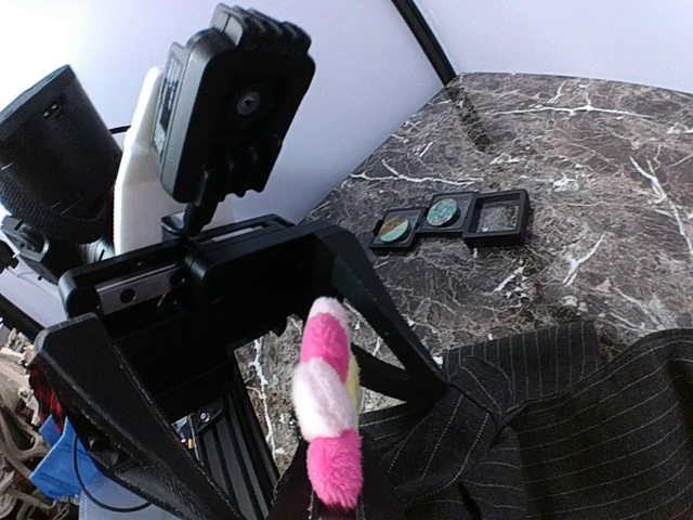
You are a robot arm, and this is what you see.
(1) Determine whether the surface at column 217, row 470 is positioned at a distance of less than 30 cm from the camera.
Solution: Nope
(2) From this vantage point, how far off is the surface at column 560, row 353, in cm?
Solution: 24.8 cm
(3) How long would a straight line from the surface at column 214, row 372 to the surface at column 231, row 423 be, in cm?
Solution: 36.6 cm
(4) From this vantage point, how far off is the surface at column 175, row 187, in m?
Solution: 0.095 m
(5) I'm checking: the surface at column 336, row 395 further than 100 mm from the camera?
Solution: Nope
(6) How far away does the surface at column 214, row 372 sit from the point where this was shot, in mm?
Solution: 140 mm
